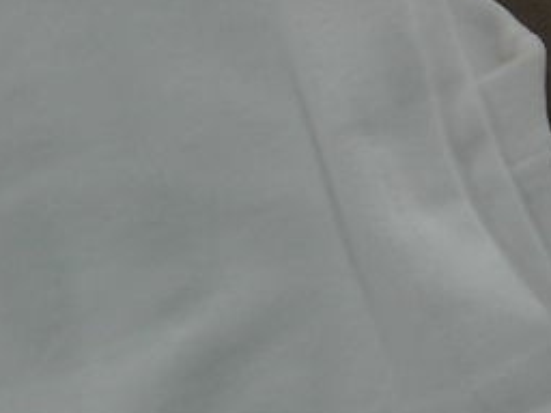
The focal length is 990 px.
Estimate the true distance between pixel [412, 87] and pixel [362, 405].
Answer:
The distance is about 6.9 cm.
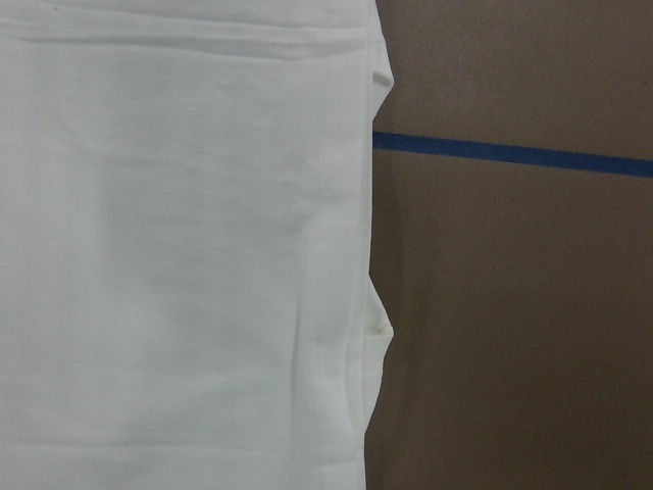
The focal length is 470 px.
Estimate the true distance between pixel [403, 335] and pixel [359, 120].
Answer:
The distance is about 12.5 cm.
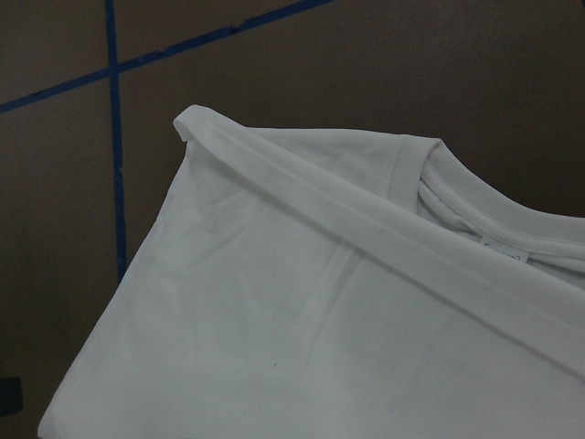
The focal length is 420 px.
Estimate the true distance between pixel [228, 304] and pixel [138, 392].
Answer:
The distance is about 9.9 cm.
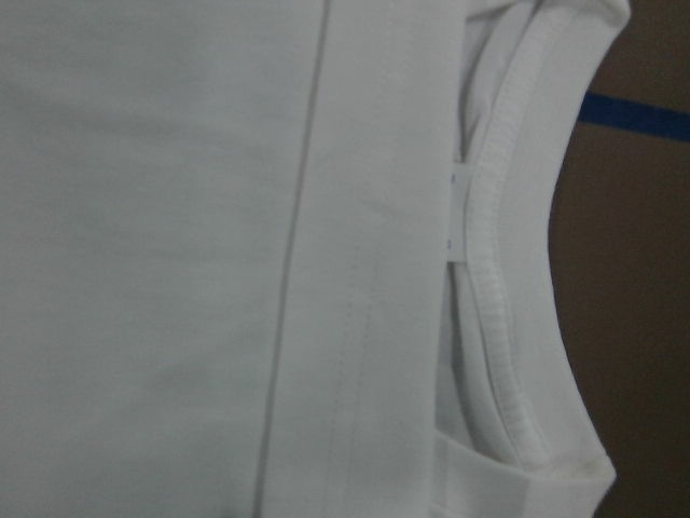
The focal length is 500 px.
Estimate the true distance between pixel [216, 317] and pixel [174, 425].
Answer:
The distance is about 3.1 cm.
